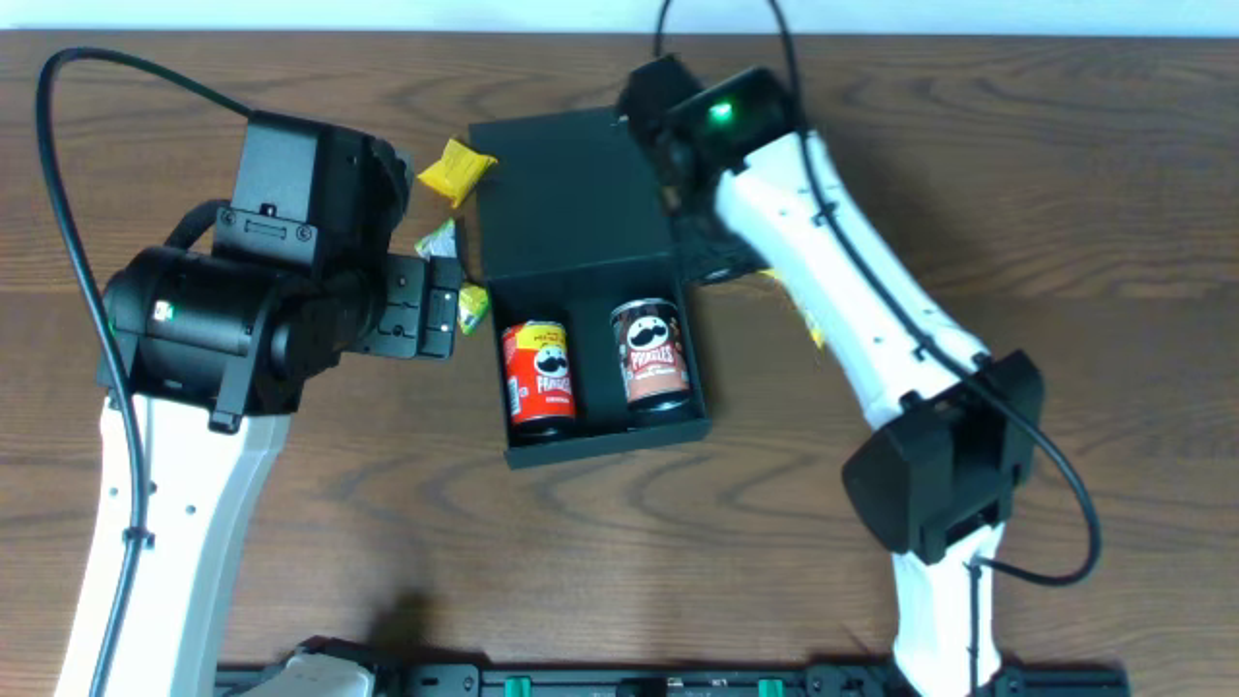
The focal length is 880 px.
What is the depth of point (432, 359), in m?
0.58
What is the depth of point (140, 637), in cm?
36.4
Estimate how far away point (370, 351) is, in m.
0.56
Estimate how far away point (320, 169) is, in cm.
42.7
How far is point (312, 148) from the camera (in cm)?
41.6
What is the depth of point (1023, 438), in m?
0.50
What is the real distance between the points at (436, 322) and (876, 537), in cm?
31.1
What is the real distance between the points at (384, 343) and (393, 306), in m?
0.02
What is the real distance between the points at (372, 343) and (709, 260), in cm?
28.5
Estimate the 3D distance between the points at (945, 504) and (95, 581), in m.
0.42
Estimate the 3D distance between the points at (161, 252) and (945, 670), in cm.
56.9
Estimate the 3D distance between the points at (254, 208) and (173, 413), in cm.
10.9
